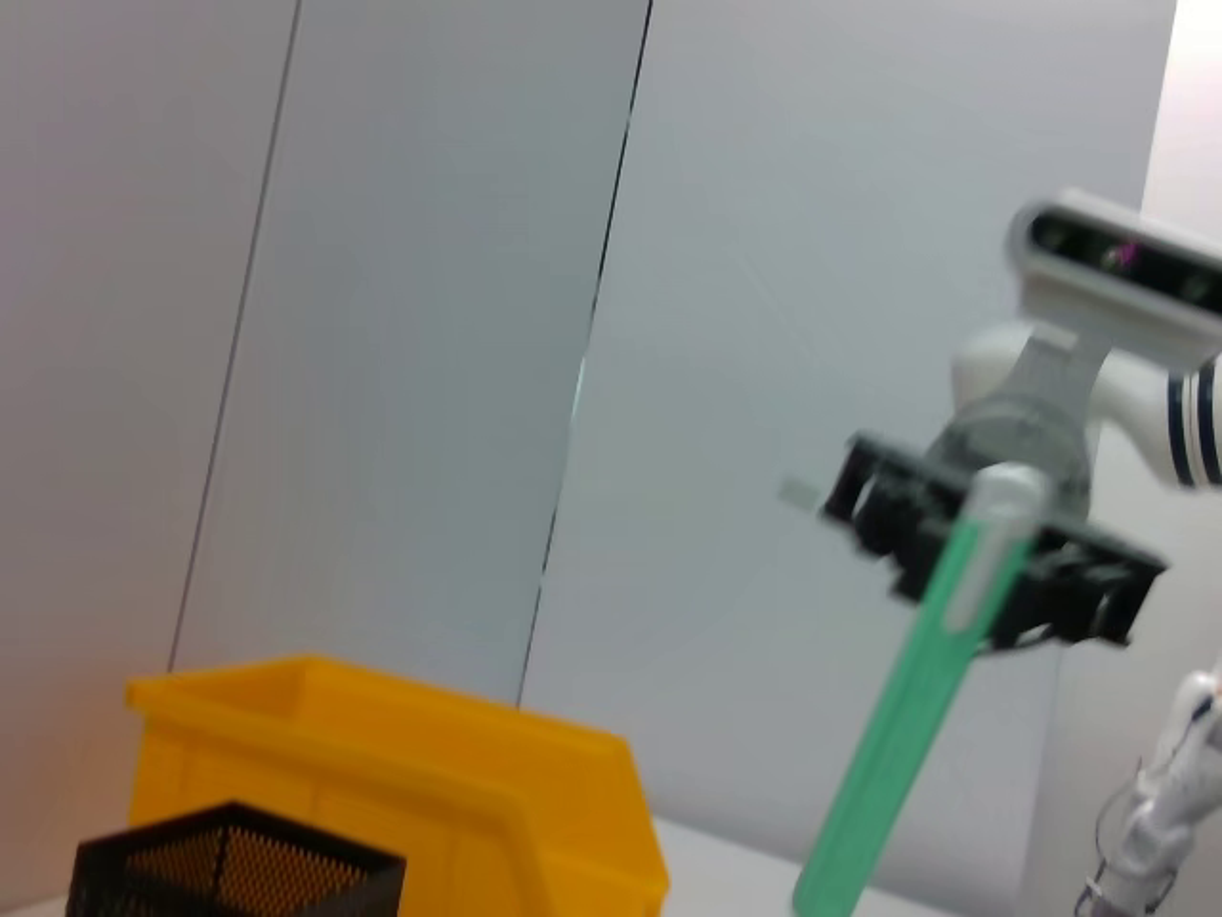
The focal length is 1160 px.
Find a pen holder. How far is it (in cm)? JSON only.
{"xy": [231, 870], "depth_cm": 39.9}
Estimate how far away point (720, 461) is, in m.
0.924
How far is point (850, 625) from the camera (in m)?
0.877
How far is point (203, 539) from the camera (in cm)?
60.5
